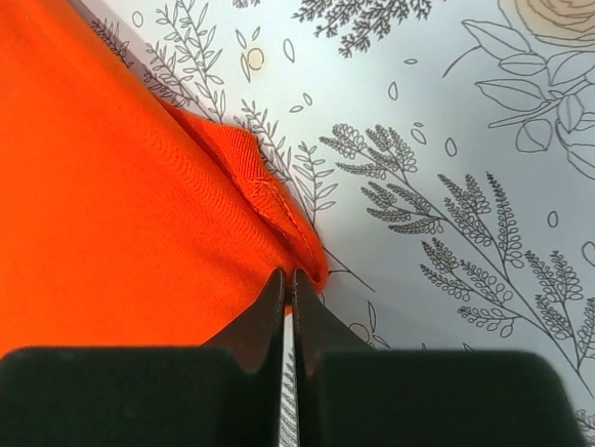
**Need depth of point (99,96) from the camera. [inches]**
6.5 in.

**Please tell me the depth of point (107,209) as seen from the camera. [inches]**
7.0 in.

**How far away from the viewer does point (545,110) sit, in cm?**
10.8 cm.

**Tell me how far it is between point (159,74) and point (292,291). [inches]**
4.3 in.

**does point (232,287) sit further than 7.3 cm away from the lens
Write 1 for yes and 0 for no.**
1

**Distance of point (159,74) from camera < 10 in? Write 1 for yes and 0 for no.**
1

